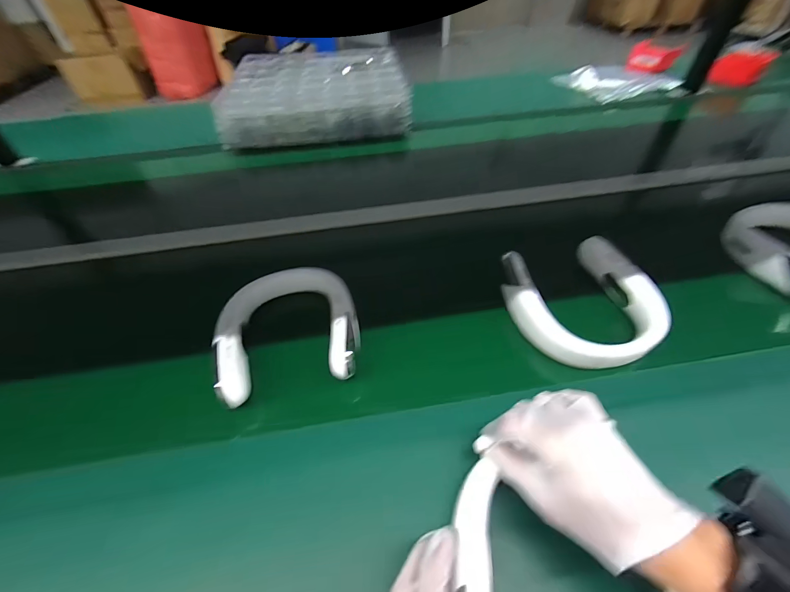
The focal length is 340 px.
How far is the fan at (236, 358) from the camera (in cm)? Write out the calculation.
Edge pixels: (212, 340), (360, 339)
True size: about 20.7 cm
Apparent size = sqrt((360 - 212)^2 + (340 - 339)^2) = 148 px
Distance from the camera = focal length * true size / apparent size = 340 * 20.7 / 148 = 47.6 cm
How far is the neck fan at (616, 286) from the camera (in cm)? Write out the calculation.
Edge pixels: (505, 302), (668, 302)
True size: about 23.0 cm
Apparent size = 668 - 505 = 163 px
Distance from the camera = focal length * true size / apparent size = 340 * 23.0 / 163 = 48.0 cm
